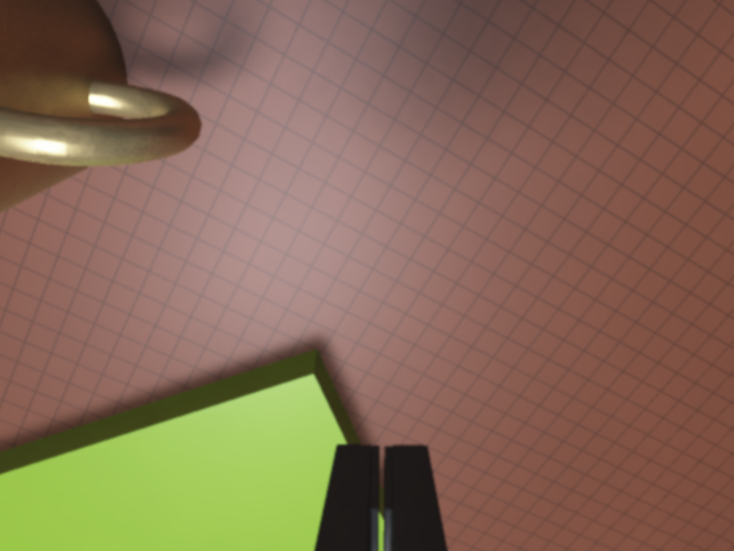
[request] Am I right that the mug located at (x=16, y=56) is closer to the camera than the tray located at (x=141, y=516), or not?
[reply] Yes
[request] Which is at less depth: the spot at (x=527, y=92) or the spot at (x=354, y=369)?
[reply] spot at (x=527, y=92)
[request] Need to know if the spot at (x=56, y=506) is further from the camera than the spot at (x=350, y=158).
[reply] Yes
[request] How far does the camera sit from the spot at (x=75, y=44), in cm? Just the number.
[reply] 16
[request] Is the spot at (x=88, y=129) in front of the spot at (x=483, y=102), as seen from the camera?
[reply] Yes
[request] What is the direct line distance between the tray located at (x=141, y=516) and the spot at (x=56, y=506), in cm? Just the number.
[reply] 4
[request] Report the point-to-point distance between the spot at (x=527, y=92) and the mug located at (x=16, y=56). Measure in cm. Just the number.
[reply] 15
